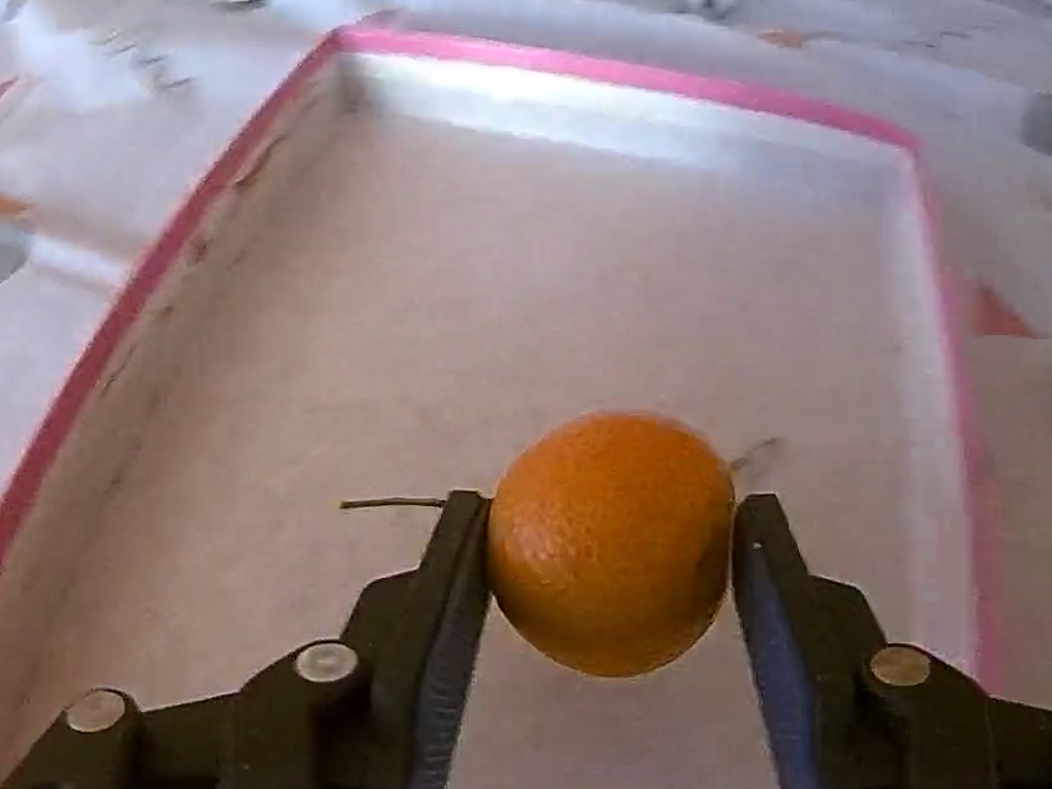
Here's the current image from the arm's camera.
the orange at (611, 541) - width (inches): 1.4
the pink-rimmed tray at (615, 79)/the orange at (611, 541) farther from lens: pink-rimmed tray
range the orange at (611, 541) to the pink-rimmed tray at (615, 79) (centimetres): 16.4
